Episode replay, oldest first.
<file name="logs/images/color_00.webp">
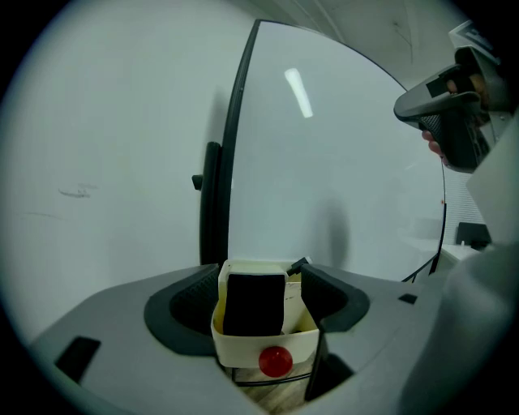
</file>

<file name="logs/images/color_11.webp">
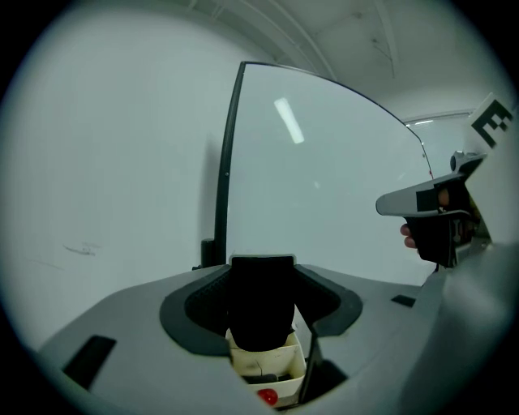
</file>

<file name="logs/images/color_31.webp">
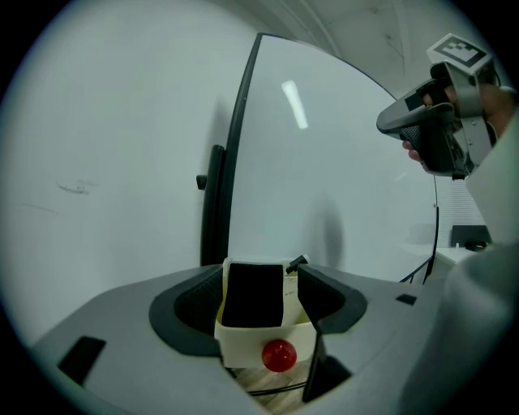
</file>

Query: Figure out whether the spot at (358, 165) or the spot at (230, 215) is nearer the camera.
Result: spot at (230, 215)
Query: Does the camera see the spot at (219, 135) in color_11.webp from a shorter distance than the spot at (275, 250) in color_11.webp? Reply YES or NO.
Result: NO.
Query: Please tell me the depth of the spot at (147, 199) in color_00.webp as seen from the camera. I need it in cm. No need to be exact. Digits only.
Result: 17
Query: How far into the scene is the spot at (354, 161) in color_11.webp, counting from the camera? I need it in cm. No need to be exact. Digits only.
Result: 25
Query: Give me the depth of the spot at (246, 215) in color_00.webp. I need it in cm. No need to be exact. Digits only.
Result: 17
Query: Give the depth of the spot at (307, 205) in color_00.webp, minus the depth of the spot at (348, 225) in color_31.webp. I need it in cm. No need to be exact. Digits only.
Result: -3
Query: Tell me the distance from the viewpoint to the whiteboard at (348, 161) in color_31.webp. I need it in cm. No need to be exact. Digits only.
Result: 22
